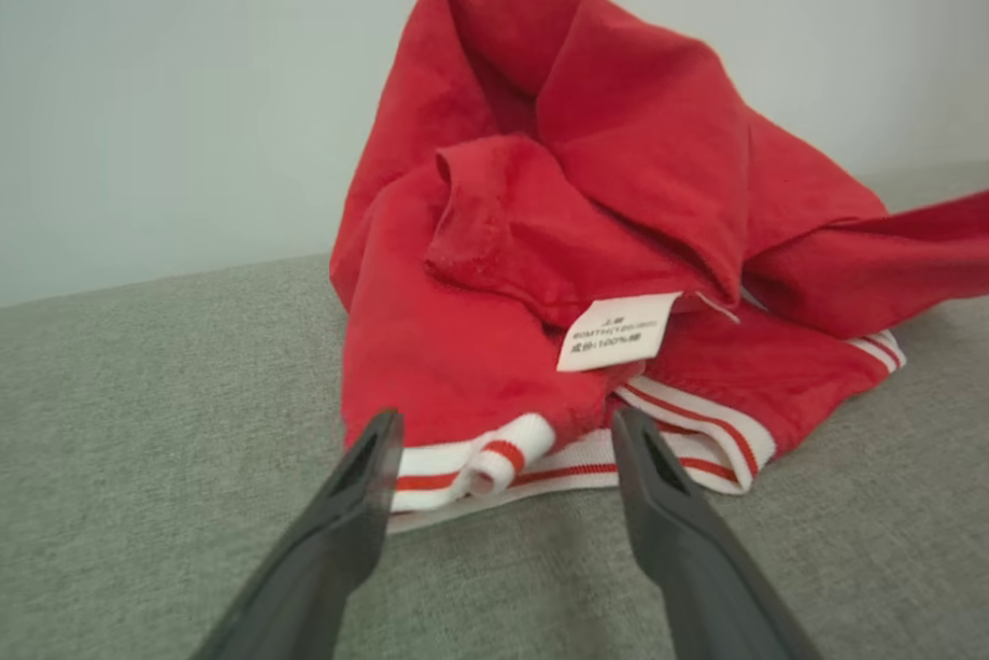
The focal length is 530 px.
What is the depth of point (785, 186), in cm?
17.4
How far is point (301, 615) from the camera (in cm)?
6.6
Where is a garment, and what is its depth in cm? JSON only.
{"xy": [566, 237], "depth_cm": 12.5}
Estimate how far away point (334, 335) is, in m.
0.189
